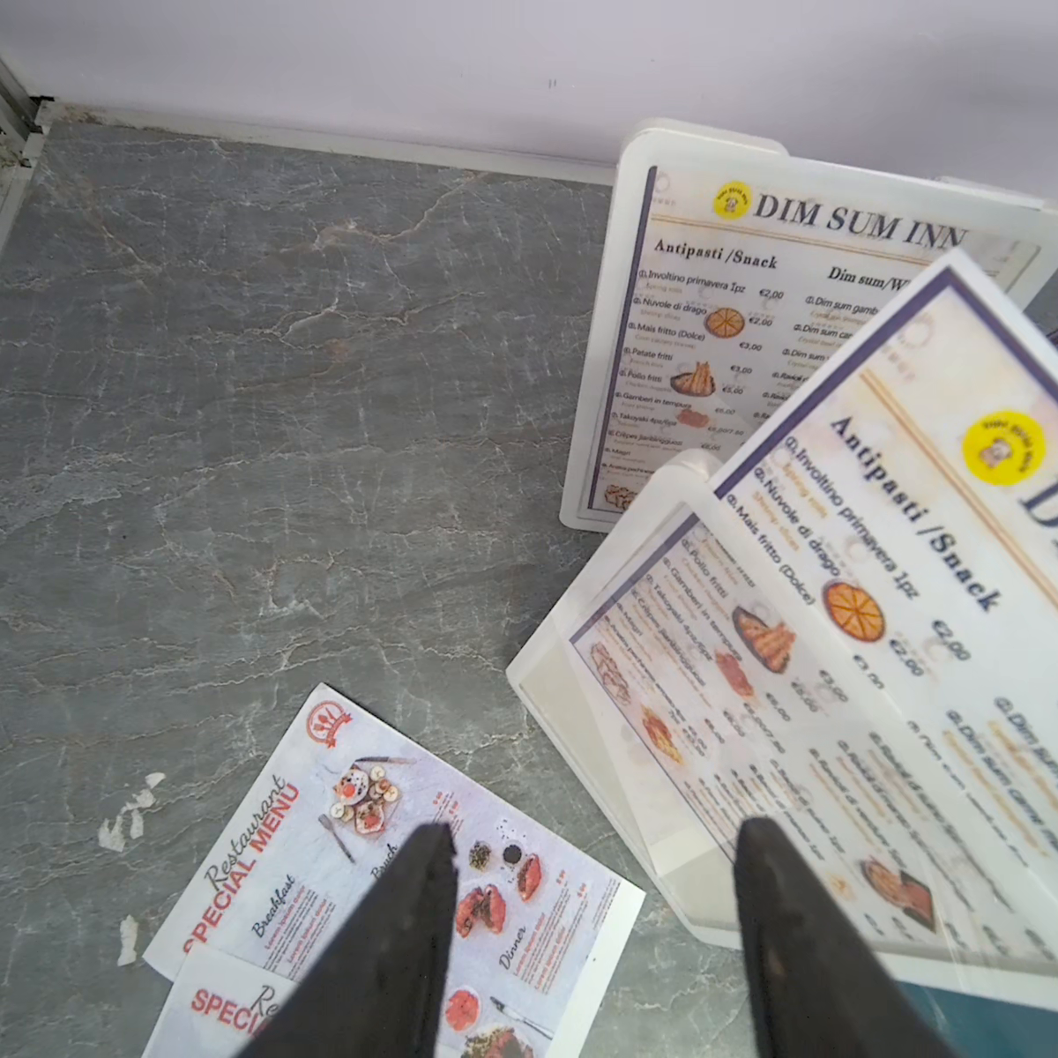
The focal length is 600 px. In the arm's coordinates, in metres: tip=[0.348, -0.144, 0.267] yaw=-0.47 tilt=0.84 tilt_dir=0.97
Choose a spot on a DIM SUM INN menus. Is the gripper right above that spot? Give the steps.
DIM SUM INN menus: at (920, 633)
Spot straight below the gripper: (519, 787)
Gap right in the image ≈ 0.083 m
Gap up in the image ≈ 0.039 m
Image right, in the arm's axes = (cos(yaw), sin(yaw)) = (cos(-0.47), sin(-0.47)) = (0.892, -0.453)
Image up, in the arm's axes = (-sin(yaw), cos(yaw)) = (0.453, 0.892)
Move = gap right × image right + gap up × image up = 0.083 × (0.892, -0.453) + 0.039 × (0.453, 0.892) = (0.092, -0.003) m
New position = tip + move = (0.348, -0.144) + (0.092, -0.003) = (0.440, -0.147) m
Distance to move = √(0.092² + (-0.003)²) = 0.092 m
Lined up (within 0.02 m)? 0.092 ≥ 0.02, so no
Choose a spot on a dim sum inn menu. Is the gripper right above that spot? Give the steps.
Dim sum inn menu: at (762, 248)
Spot straight below the gripper: (519, 787)
Gap right in the image ≈ 0.078 m
Gap up in the image ≈ 0.184 m
Image right, in the arm's axes = (cos(yaw), sin(yaw)) = (cos(-0.47), sin(-0.47)) = (0.892, -0.453)
Image up, in the arm's axes = (-sin(yaw), cos(yaw)) = (0.453, 0.892)
Move = gap right × image right + gap up × image up = 0.078 × (0.892, -0.453) + 0.184 × (0.453, 0.892) = (0.153, 0.129) m
New position = tip + move = (0.348, -0.144) + (0.153, 0.129) = (0.501, -0.015) m
Distance to move = √(0.153² + 0.129²) = 0.200 m
Lined up (within 0.02 m)? 0.200 ≥ 0.02, so no
